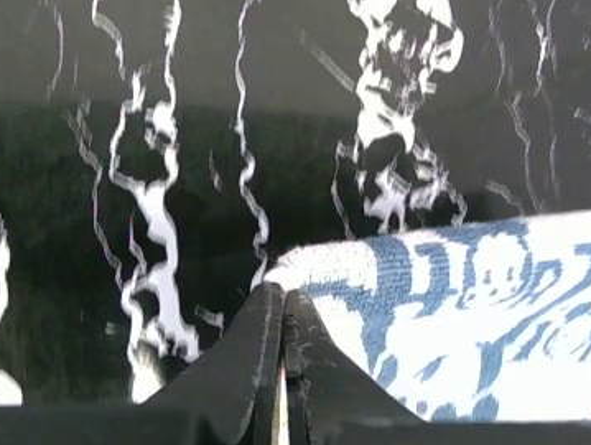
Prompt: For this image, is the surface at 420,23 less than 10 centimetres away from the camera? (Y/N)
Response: N

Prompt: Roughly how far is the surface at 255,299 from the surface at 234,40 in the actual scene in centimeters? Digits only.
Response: 13.9

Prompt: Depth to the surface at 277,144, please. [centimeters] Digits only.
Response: 24.7

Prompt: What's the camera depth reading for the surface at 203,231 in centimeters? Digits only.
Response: 23.1

